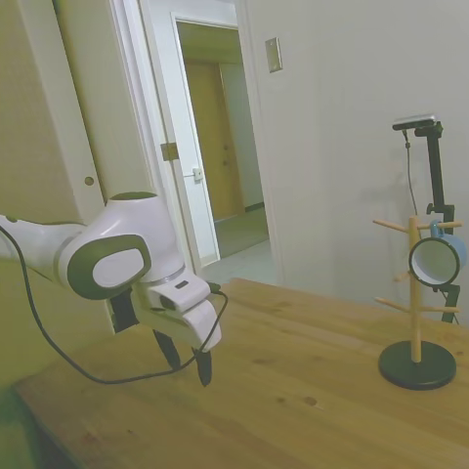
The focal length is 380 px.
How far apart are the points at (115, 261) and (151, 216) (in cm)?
8.6
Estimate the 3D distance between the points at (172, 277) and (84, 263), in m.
0.138
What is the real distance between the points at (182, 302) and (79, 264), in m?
0.149
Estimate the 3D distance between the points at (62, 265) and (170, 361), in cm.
29.6
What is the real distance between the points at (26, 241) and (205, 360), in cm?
32.9
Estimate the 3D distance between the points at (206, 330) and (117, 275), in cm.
16.0
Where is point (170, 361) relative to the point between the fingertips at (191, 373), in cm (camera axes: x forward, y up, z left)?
0.8, 2.1, 4.1
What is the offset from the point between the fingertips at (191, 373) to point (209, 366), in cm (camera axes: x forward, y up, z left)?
-3.7, 2.5, -4.2
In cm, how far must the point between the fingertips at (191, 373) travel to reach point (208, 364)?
6.5
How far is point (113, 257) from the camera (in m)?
0.514
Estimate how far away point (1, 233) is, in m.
0.513
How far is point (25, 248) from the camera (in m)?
0.543
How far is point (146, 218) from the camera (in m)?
0.561
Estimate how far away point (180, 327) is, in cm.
62.6
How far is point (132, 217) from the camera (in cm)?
55.0
